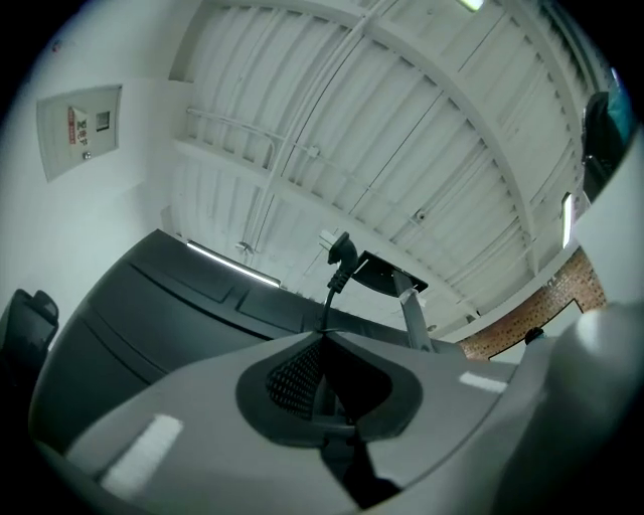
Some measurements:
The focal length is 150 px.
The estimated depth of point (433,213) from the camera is 133.3 cm.
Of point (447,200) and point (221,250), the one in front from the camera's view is point (447,200).
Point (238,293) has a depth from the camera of 27.4 cm.
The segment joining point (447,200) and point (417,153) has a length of 58.8 cm.
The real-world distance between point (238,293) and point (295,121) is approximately 113.3 cm.
